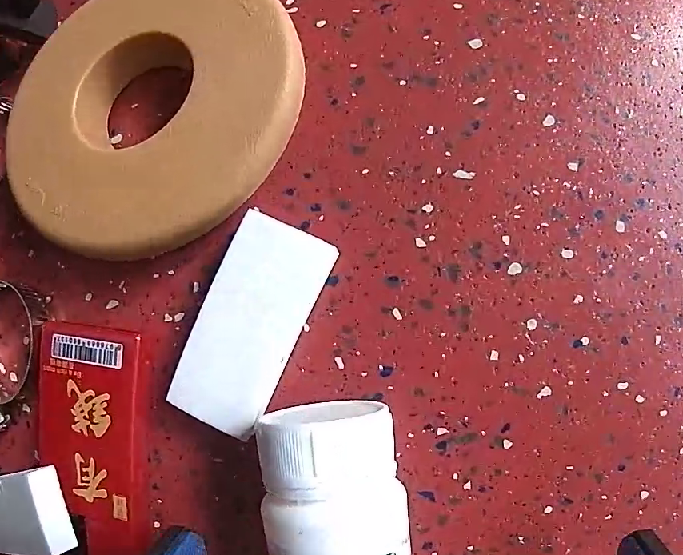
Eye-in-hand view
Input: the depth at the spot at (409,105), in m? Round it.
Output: approx. 0.12 metres
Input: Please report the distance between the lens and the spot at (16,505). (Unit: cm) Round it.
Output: approx. 10 centimetres
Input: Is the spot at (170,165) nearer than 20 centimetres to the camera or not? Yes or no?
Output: yes
